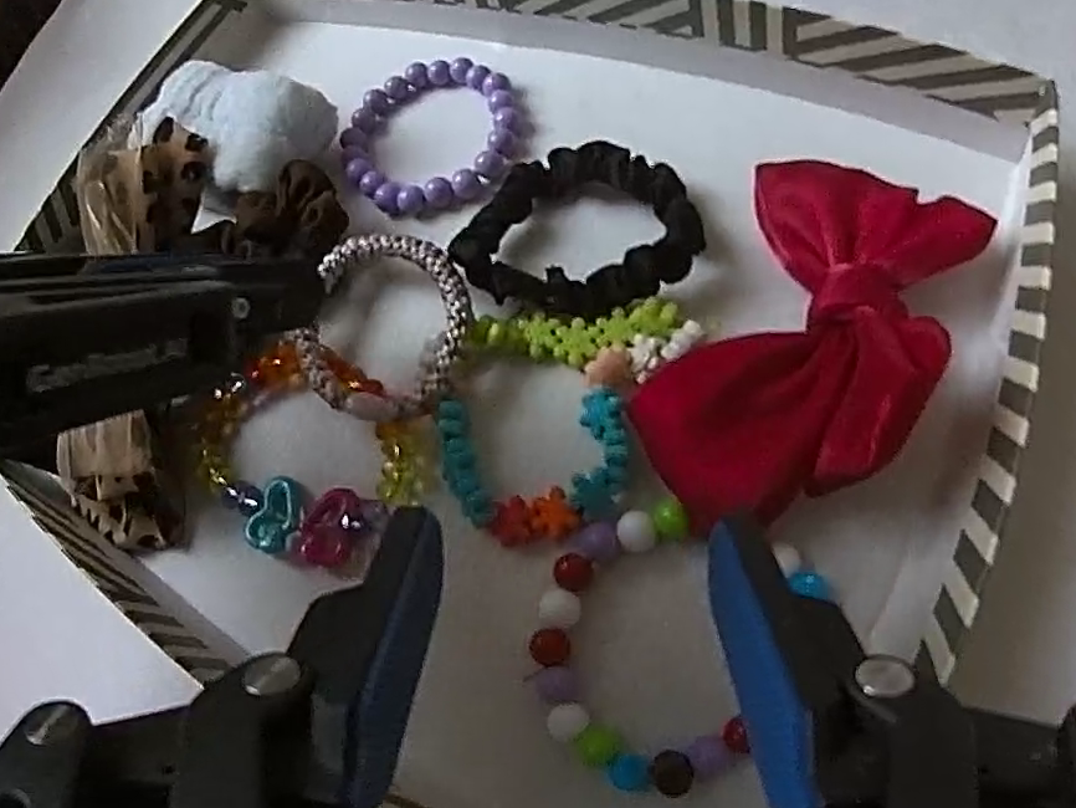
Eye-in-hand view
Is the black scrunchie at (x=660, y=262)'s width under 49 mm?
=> no
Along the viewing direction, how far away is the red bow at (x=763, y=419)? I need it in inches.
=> 6.4 in or so.
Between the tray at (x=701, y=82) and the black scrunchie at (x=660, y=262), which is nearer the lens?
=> The black scrunchie is nearer.
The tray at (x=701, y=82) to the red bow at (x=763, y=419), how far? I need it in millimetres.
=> Close to 125 mm.
